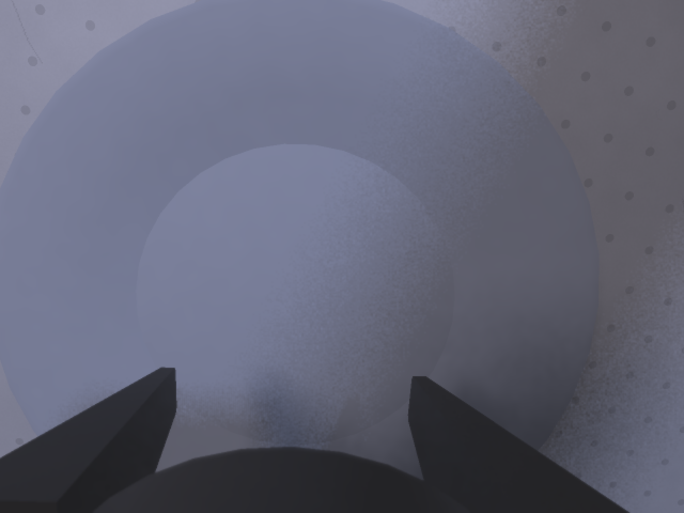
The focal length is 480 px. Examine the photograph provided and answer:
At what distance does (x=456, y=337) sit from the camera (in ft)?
0.659

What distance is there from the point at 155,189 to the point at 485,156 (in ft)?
0.398

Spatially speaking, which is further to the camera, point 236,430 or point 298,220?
point 236,430

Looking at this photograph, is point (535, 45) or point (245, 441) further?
point (245, 441)

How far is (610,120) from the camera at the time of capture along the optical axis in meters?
0.188

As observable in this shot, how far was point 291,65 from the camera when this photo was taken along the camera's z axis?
0.528 ft

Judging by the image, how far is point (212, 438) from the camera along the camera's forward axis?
0.666ft

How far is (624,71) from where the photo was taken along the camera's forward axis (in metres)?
0.184

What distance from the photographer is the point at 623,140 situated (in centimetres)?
19.1

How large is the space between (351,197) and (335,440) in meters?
0.107

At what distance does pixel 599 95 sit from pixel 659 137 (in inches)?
1.18

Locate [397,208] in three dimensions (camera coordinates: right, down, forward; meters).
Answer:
(0.021, -0.018, 0.186)

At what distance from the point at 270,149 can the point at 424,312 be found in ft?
0.294

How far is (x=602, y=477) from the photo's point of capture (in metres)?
0.230

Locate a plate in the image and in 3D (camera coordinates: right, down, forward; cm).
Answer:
(294,233), at (-1.9, -0.9, 18.5)

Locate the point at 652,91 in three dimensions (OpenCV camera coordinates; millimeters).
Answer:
(115, -62, 187)

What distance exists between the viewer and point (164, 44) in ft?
0.495
